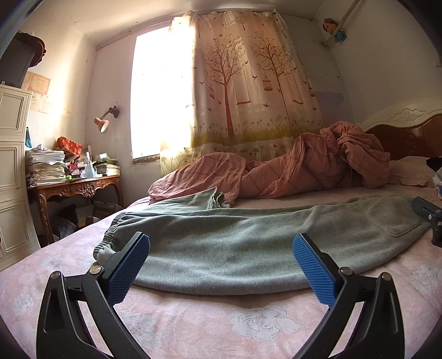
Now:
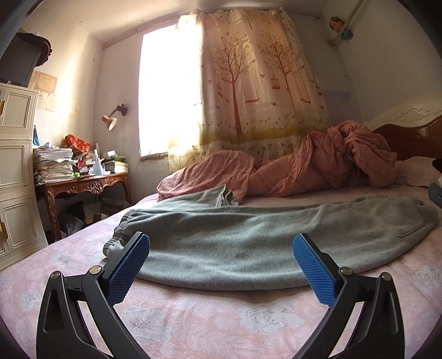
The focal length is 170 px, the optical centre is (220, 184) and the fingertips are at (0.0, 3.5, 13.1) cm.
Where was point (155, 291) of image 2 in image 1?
[145, 296]
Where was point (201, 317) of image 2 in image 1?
[192, 323]
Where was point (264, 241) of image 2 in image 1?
[256, 244]
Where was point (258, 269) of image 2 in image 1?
[250, 272]
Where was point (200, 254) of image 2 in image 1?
[190, 258]
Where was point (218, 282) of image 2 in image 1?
[209, 286]
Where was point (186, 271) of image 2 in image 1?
[176, 276]
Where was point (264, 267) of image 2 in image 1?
[256, 270]
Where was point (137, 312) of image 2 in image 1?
[127, 317]
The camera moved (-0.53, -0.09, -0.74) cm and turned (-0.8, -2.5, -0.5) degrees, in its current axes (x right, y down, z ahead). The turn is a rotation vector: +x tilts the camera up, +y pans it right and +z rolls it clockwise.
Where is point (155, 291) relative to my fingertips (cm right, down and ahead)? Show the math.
In image 1: (145, 296)
Lens distortion: too large to triangulate
Depth: about 21.3 cm
Right of the camera: about -10.3 cm
Down from the camera: about 17.0 cm
From the fingertips = (right, down, depth) - fingertips = (-10.3, 17.0, 21.3) - (0.0, 3.5, 13.1) = (-10.3, 13.5, 8.2) cm
Is that point where the fingertips would close? no
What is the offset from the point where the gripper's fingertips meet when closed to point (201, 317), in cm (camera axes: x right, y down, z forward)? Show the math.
In image 1: (192, 323)
Lens distortion: too large to triangulate
Depth: about 16.3 cm
Right of the camera: about -2.4 cm
Down from the camera: about 16.8 cm
From the fingertips = (right, down, depth) - fingertips = (-2.4, 16.8, 16.3) - (0.0, 3.5, 13.1) = (-2.4, 13.3, 3.2) cm
Is that point where the fingertips would close? no
